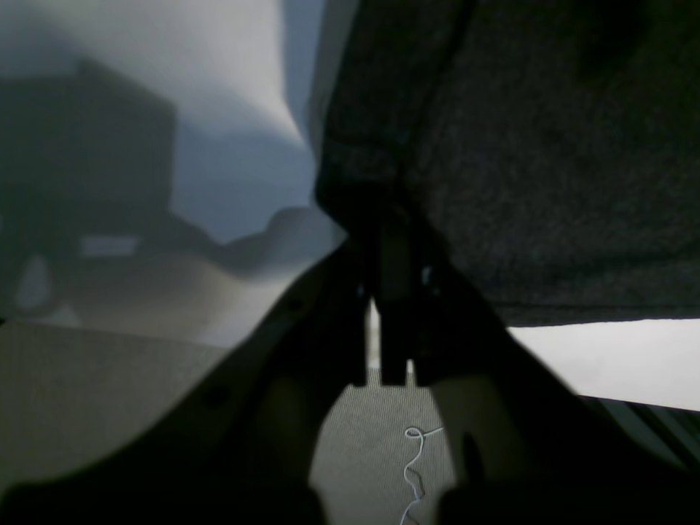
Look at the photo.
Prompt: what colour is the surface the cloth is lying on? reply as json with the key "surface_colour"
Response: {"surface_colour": "white"}

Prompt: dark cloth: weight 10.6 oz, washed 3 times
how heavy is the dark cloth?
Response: 10.6 oz

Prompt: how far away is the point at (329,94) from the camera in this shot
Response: About 0.111 m from the camera.

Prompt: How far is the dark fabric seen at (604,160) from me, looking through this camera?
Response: Its depth is about 0.120 m.

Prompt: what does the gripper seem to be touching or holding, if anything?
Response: it seems to be at the edge of a piece of dark fabric.

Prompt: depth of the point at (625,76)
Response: 0.108 m or so.

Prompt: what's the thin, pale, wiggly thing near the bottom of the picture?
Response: a loose string or cord

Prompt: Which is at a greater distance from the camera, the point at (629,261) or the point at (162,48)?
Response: The point at (629,261), it's more distant.

